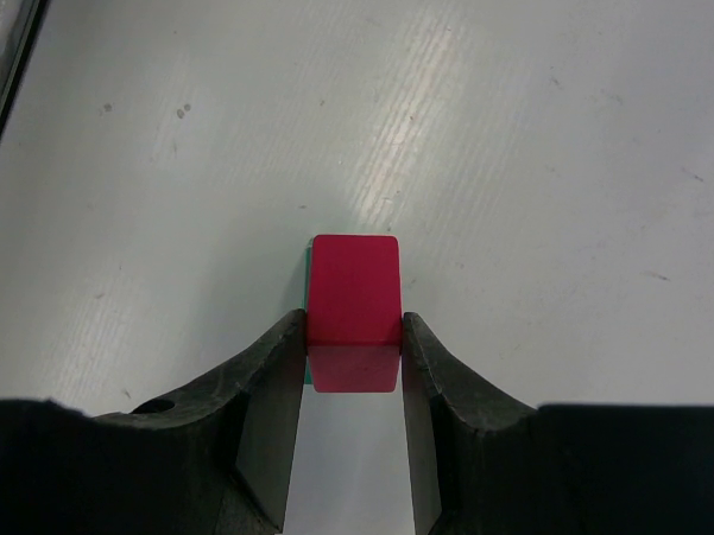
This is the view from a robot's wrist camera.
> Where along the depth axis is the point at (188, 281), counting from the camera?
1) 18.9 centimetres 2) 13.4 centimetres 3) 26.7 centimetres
3
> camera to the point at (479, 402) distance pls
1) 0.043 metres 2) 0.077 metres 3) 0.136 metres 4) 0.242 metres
2
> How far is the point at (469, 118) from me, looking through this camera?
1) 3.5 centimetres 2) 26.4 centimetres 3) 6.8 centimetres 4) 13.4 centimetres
2
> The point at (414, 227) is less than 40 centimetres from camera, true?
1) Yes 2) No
1
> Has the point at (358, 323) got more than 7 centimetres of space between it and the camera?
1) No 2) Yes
2
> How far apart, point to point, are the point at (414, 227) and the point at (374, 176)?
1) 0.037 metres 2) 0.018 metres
1
